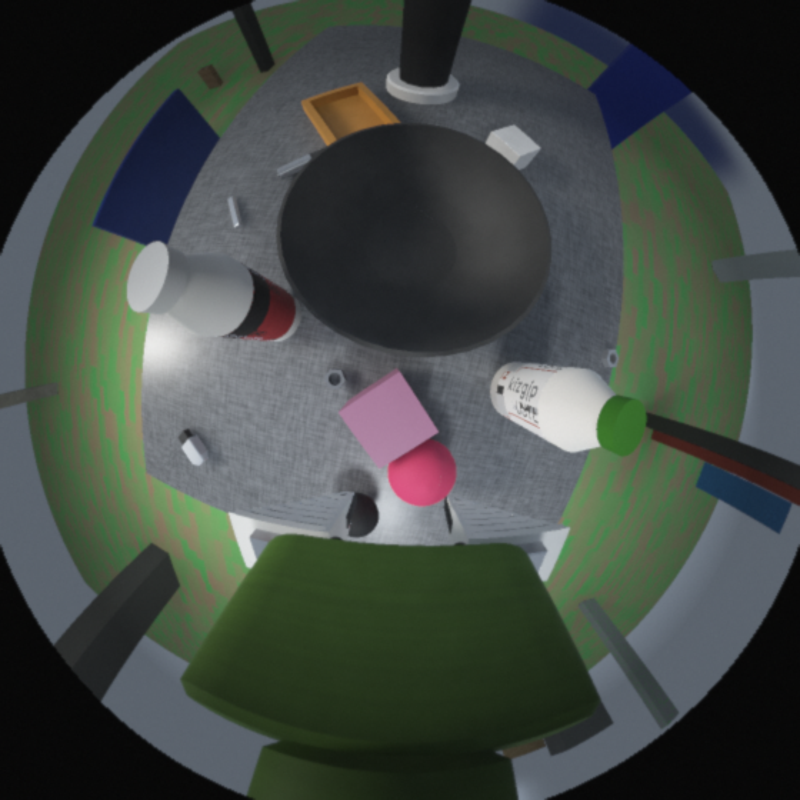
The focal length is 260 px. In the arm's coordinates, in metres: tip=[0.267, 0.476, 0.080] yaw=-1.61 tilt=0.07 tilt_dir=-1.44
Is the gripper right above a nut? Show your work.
Nut: pixel (329, 382)
Where the gripper would land: (395, 447)
Error right in the picture ≈ -0.056 m
Error up in the picture ≈ 0.041 m
Picture right, in the arm's axes = (cos(yaw), sin(yaw)) = (cos(-1.61), sin(-1.61)) = (-0.039, -0.999)
Picture up, in the arm's axes = (-sin(yaw), cos(yaw)) = (0.999, -0.039)
Move = error right × picture right + error up × picture up = -0.056 × (-0.039, -0.999) + 0.041 × (0.999, -0.039) = (0.043, 0.054) m
Goal = tip + move = (0.267, 0.476) + (0.043, 0.054) = (0.310, 0.530) m
Length of the move = √(0.043² + 0.054²) = 0.069 m
Lined up (within 0.02 m)? 0.069 ≥ 0.02, so no
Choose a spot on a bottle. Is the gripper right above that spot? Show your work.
Bottle: pixel (569, 407)
Where the gripper would land: (395, 447)
Error right in the picture ≈ 0.092 m
Error up in the picture ≈ 0.043 m
Picture right, in the arm's axes = (cos(yaw), sin(yaw)) = (cos(-1.61), sin(-1.61)) = (-0.039, -0.999)
Picture up, in the arm's axes = (-sin(yaw), cos(yaw)) = (0.999, -0.039)
Move = error right × picture right + error up × picture up = 0.092 × (-0.039, -0.999) + 0.043 × (0.999, -0.039) = (0.039, -0.094) m
Goal = tip + move = (0.267, 0.476) + (0.039, -0.094) = (0.306, 0.382) m
Length of the move = √(0.039² + (-0.094)²) = 0.102 m
Lined up (within 0.02 m)? 0.102 ≥ 0.02, so no
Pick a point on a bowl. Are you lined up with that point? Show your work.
Bowl: pixel (415, 240)
Where the gripper would land: (395, 447)
Error right in the picture ≈ 0.011 m
Error up in the picture ≈ 0.169 m
Picture right, in the arm's axes = (cos(yaw), sin(yaw)) = (cos(-1.61), sin(-1.61)) = (-0.039, -0.999)
Picture up, in the arm's axes = (-sin(yaw), cos(yaw)) = (0.999, -0.039)
Move = error right × picture right + error up × picture up = 0.011 × (-0.039, -0.999) + 0.169 × (0.999, -0.039) = (0.168, -0.018) m
Goal = tip + move = (0.267, 0.476) + (0.168, -0.018) = (0.435, 0.458) m
Length of the move = √(0.168² + (-0.018)²) = 0.169 m
Lined up (within 0.02 m)? 0.169 ≥ 0.02, so no
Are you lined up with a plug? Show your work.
Plug: pixel (193, 447)
Where the gripper would land: (395, 447)
Error right in the picture ≈ -0.207 m
Error up in the picture ≈ -0.028 m
Picture right, in the arm's axes = (cos(yaw), sin(yaw)) = (cos(-1.61), sin(-1.61)) = (-0.039, -0.999)
Picture up, in the arm's axes = (-sin(yaw), cos(yaw)) = (0.999, -0.039)
Move = error right × picture right + error up × picture up = -0.207 × (-0.039, -0.999) + (-0.028) × (0.999, -0.039) = (-0.020, 0.208) m
Goal = tip + move = (0.267, 0.476) + (-0.020, 0.208) = (0.247, 0.684) m
Length of the move = √((-0.020)² + 0.208²) = 0.209 m
Lined up (within 0.02 m)? 0.209 ≥ 0.02, so no
